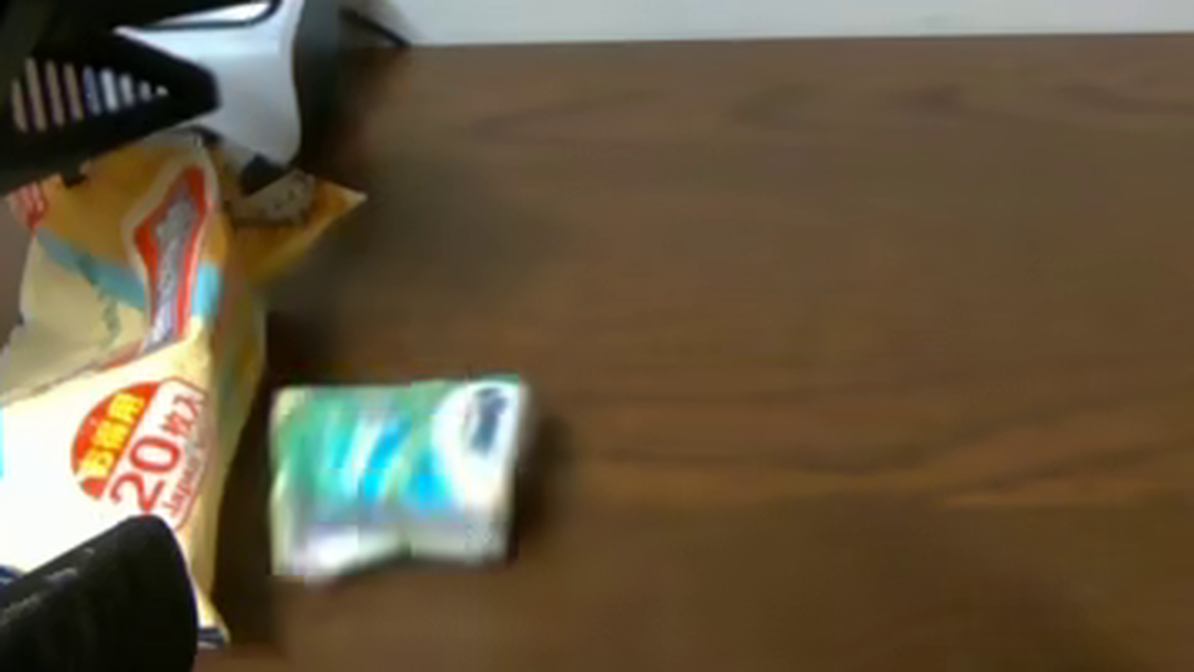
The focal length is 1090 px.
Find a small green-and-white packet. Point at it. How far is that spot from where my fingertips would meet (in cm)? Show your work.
Where the fingertips would meet: pixel (720, 607), depth ≈ 9.5 cm
Small green-and-white packet: pixel (403, 473), depth ≈ 29.6 cm
Forward = object depth − fingertip depth = 29.6 − 9.5 = 20.1 cm
Right of the fingertips ≈ -8.7 cm
Down from the fingertips ≈ 3.7 cm
Total distance = √(forward² + right² + down²) = √(20.1² + (-8.7)² + 3.7²) = 22.2 cm
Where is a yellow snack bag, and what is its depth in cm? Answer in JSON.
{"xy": [35, 416], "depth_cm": 27.6}
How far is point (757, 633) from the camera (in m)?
0.285
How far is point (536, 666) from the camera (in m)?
0.278
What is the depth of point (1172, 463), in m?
0.334
